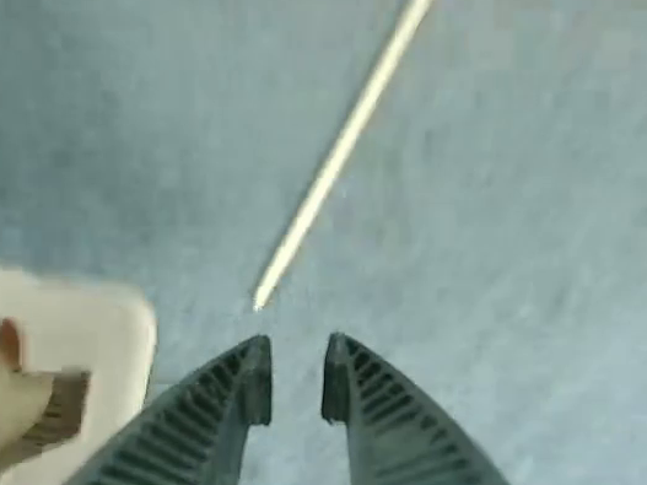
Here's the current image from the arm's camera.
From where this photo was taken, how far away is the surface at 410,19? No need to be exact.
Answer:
25 centimeters.
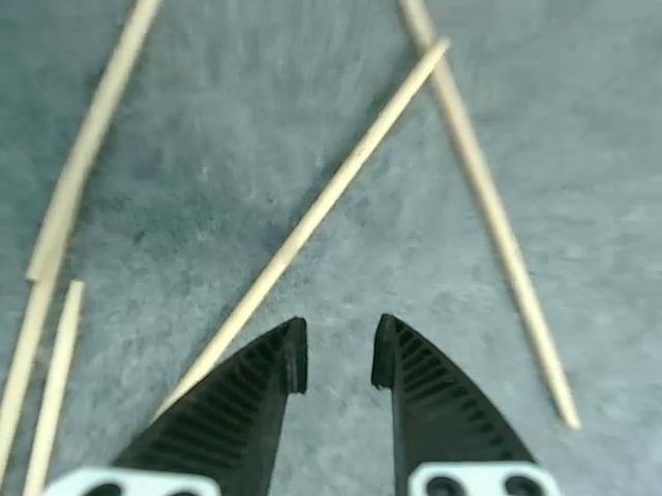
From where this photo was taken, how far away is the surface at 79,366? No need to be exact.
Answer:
16 centimeters.
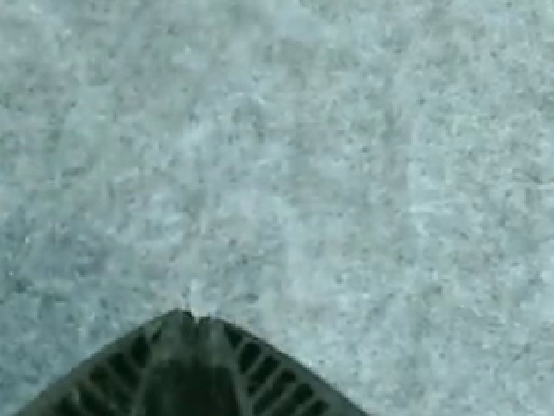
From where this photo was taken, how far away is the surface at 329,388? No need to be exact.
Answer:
11 centimeters.
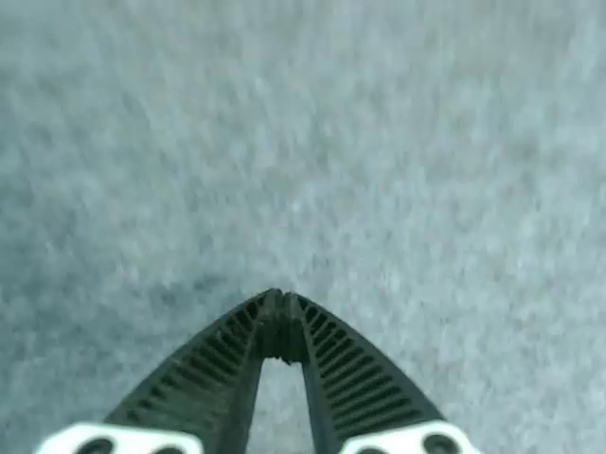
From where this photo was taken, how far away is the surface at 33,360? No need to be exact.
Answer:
13 centimeters.
